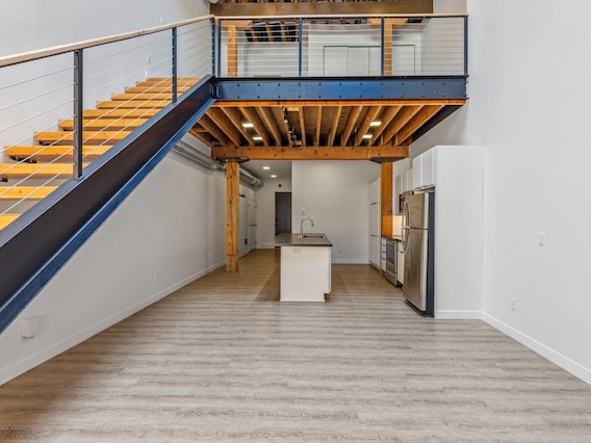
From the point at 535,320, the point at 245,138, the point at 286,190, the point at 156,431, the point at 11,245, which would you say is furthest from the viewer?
the point at 286,190

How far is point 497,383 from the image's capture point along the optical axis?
2.54 meters

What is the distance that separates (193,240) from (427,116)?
4732 millimetres

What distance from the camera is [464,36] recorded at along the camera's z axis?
179 inches

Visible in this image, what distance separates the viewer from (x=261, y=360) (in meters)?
2.97

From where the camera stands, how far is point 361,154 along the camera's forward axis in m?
7.26

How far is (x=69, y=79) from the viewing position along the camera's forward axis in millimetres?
3481

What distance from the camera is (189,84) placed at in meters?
4.49

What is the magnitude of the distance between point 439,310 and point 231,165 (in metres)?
5.46

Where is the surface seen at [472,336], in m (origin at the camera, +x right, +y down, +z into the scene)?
(1.92, 1.24, 3.54)

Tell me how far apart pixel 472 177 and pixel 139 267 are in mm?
4522

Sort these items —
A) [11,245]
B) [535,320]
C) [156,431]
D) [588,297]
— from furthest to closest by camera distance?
1. [535,320]
2. [588,297]
3. [156,431]
4. [11,245]

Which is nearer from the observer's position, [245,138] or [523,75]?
[523,75]

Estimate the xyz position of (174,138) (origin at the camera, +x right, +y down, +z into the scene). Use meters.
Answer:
(-1.25, -0.85, 3.47)

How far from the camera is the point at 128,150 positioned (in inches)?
102

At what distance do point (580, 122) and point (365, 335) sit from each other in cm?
273

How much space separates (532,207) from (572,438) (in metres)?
2.04

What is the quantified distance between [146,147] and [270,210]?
11.0 m

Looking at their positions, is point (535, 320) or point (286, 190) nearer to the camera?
point (535, 320)

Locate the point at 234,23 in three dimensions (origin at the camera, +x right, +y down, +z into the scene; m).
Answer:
(-1.06, -3.48, 5.87)

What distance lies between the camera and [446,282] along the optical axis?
4.18m

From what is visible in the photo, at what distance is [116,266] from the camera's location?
13.1ft

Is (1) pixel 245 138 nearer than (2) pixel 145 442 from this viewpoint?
No
